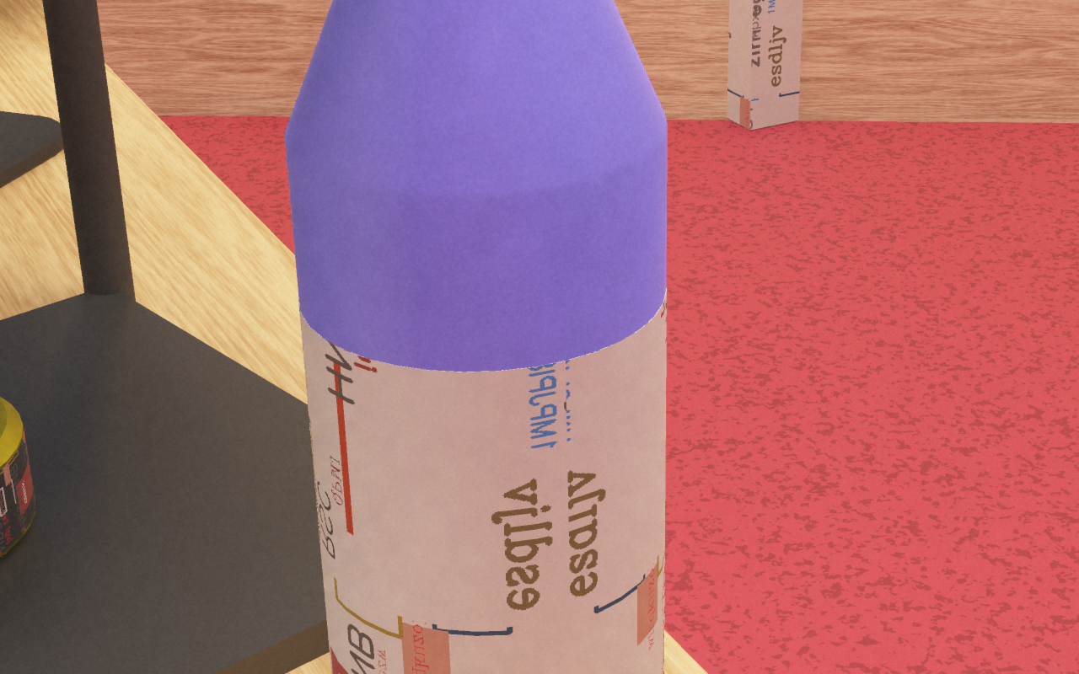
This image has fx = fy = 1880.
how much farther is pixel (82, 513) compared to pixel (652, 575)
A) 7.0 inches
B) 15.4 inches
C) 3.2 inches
A) 7.0 inches
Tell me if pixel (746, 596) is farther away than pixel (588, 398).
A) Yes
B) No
A) Yes
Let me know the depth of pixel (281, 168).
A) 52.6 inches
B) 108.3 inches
B) 108.3 inches
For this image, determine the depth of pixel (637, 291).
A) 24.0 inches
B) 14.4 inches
B) 14.4 inches
